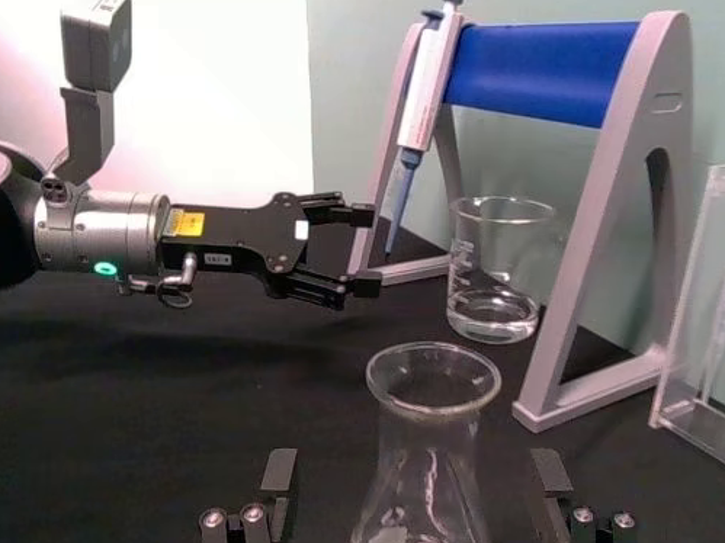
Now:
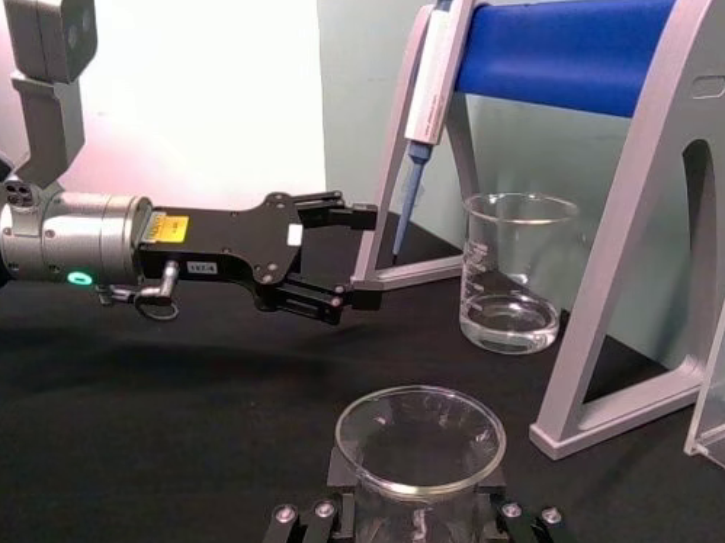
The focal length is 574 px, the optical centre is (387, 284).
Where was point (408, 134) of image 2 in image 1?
[401, 141]
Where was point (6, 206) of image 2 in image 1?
[41, 202]
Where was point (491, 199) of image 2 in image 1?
[476, 202]
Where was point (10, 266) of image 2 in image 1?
[43, 256]
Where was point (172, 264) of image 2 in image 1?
[191, 256]
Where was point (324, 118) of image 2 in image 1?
[312, 125]
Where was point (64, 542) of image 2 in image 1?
[97, 504]
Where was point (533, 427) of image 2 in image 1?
[516, 404]
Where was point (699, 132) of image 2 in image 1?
[659, 142]
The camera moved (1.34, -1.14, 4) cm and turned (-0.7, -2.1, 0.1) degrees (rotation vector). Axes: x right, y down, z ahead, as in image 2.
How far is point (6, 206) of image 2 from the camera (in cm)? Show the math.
Same point in image 1: (41, 202)
Lens distortion: small
Corrected for the turn = (41, 202) rotated by (0.7, 2.1, -0.1) degrees = (68, 197)
Parallax in x = 68 - 6 = 62 px
Pixels from centre = 68 - 387 = -319 px
Depth = (focal length * move right - pixels from centre * move ahead) / parallax = (574 * 1.34 - (-319) * 4) / 62 = (769.16 - (-1276)) / 62 = 2045.16 / 62 = 33.0 cm
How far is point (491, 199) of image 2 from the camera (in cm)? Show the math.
Same point in image 1: (476, 202)
Lens distortion: small
Corrected for the turn = (476, 202) rotated by (0.7, 2.1, -0.1) degrees = (498, 194)
Parallax in x = 498 - 491 = 7 px, too small to triangulate
Depth by eye ≈ 51.1 cm
